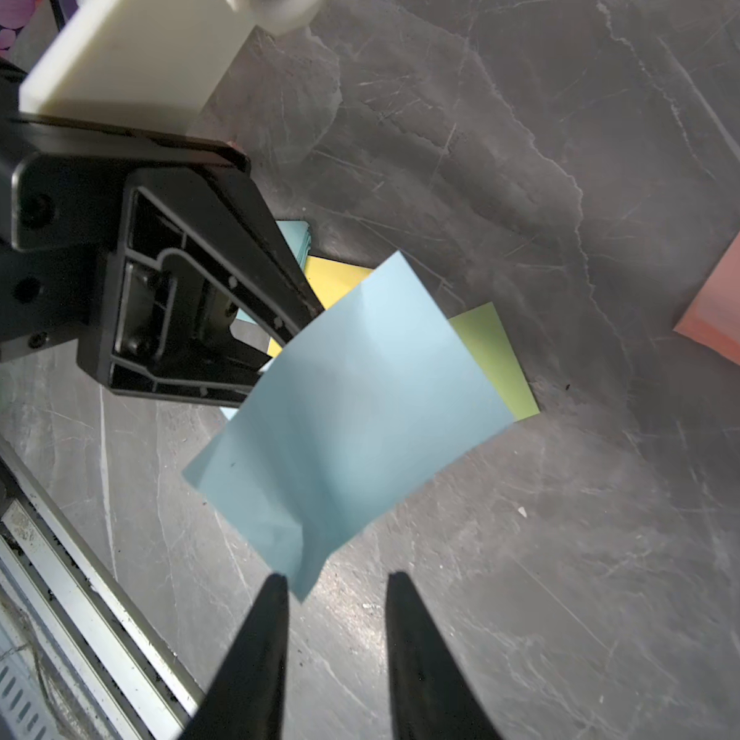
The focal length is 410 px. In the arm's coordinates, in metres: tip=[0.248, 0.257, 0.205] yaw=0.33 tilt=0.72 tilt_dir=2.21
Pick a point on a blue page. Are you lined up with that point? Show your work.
Blue page: pixel (354, 411)
Where the gripper would land if it went straight down: (401, 506)
Gap right in the picture ≈ 0.004 m
Gap up in the picture ≈ 0.041 m
Picture right, in the arm's axes = (cos(yaw), sin(yaw)) = (cos(0.33), sin(0.33)) = (0.946, 0.324)
Picture up, in the arm's axes = (-sin(yaw), cos(yaw)) = (-0.324, 0.946)
Move = gap right × picture right + gap up × picture up = 0.004 × (0.946, 0.324) + 0.041 × (-0.324, 0.946) = (-0.010, 0.040) m
Target = tip + move = (0.248, 0.257) + (-0.010, 0.040) = (0.238, 0.297) m
Length of the move = √((-0.010)² + 0.040²) = 0.041 m
Lined up (within 0.02 m)? 0.041 ≥ 0.02, so no
